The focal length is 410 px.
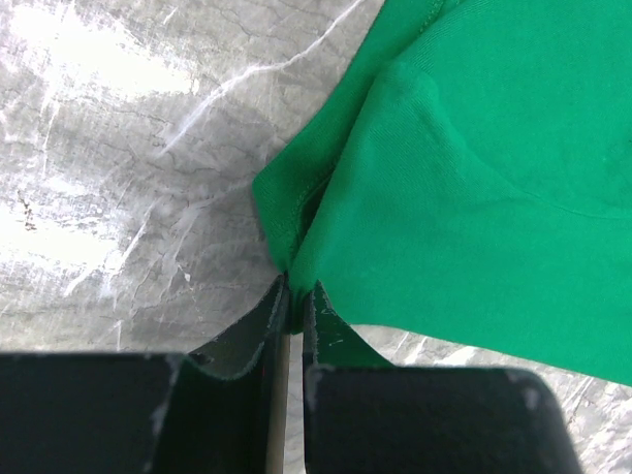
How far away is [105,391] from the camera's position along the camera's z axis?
0.032 m

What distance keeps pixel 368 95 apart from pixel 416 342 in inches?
4.52

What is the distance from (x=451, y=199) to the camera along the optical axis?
0.545 ft

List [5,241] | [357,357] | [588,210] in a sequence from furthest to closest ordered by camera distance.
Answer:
[588,210]
[5,241]
[357,357]

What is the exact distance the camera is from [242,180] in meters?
0.145

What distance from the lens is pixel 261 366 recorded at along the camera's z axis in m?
0.074

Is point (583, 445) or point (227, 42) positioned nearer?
point (227, 42)

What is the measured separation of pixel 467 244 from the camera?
17.6cm

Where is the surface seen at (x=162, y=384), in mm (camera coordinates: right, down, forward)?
(-12, 12, 33)

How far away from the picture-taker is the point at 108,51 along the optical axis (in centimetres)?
12.2

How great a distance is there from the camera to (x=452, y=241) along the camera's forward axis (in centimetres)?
17.3

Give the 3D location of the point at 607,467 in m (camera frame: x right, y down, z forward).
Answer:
(0.207, 0.163, 0.283)

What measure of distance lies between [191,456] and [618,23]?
22.5cm

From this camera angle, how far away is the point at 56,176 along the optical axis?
0.410 feet

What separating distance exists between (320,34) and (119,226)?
0.096 meters

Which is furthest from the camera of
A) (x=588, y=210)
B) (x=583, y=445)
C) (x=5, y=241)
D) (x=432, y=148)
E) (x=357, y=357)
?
(x=583, y=445)

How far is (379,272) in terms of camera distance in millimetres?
166

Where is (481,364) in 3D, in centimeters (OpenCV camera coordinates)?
(8.6, 6.6, 20.9)

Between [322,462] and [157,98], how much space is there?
0.128 metres

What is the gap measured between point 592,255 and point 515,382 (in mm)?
205

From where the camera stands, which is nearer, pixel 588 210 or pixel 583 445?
pixel 588 210

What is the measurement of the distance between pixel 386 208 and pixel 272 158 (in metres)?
0.049

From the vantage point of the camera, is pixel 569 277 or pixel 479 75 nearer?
pixel 479 75
